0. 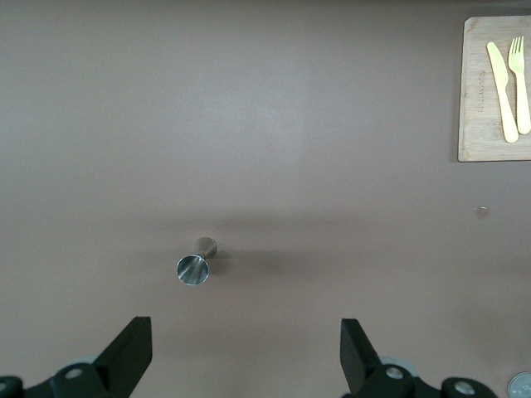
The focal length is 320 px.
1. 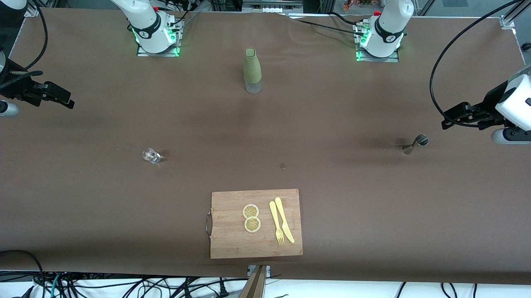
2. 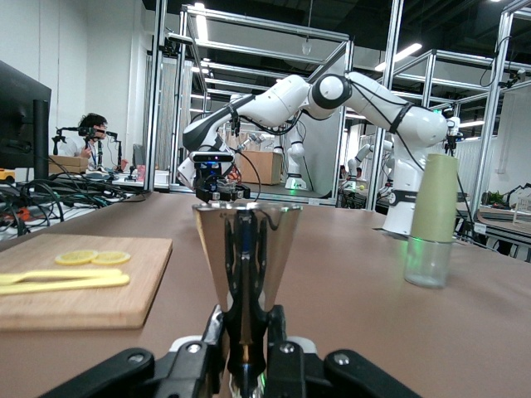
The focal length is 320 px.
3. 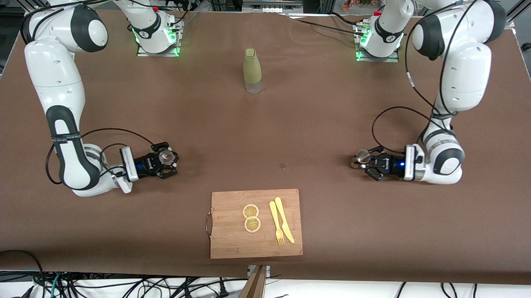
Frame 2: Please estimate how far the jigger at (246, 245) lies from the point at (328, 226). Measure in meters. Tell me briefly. Somewhere around 1.029 m.
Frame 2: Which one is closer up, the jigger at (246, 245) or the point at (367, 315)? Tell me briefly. Closer: the jigger at (246, 245)
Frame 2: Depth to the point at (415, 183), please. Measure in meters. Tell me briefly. Somewhere near 1.014 m.
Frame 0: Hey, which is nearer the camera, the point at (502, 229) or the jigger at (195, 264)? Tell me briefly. It looks like the jigger at (195, 264) is nearer.
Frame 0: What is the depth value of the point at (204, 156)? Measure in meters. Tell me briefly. The camera is 0.558 m from the point at (204, 156).
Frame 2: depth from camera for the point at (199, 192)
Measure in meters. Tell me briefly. 0.826 m, roughly.
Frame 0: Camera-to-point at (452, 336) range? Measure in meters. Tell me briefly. It's 0.627 m away.
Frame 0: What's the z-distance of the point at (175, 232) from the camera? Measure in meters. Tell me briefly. It's roughly 0.578 m from the lens.
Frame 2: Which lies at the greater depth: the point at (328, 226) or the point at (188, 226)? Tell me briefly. The point at (328, 226) is the farther one.
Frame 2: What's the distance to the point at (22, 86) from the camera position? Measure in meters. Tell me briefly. Around 1.035 m.
